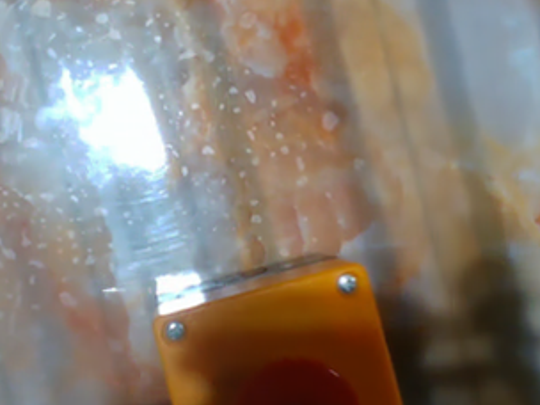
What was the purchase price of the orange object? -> The price of the orange object cannot be determined from the photo.
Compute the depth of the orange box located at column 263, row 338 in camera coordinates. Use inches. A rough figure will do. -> 10
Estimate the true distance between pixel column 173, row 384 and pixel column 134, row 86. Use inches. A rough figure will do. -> 5
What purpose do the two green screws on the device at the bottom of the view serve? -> The screws are silver, not green.
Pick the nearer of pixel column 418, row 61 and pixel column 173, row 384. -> pixel column 173, row 384
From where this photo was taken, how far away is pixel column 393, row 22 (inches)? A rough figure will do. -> 13
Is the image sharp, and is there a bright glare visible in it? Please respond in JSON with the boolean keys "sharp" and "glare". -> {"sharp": false, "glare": true}
